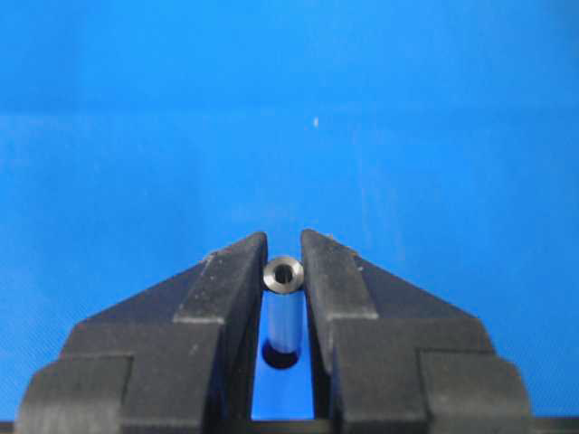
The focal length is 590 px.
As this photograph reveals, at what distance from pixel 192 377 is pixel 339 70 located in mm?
272

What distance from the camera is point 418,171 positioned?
0.30m

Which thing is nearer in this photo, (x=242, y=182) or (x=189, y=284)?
(x=189, y=284)

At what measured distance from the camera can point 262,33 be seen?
342 mm

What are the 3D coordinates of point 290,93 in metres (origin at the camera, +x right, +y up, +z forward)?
(0.003, 0.072, 0.320)

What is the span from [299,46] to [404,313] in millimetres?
266

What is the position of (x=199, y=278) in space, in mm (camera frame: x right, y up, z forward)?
(-17, -11, 119)

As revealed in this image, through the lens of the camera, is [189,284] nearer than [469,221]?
Yes

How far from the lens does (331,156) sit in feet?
0.98

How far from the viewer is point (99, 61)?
1.074ft

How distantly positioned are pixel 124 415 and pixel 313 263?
0.06 metres

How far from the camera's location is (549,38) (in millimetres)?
346

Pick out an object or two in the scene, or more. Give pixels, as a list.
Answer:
- shaft (282, 274)

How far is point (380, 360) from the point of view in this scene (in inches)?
3.31

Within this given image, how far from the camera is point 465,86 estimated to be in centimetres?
32.5

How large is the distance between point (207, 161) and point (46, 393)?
22.2 cm

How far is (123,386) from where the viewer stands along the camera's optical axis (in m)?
0.08
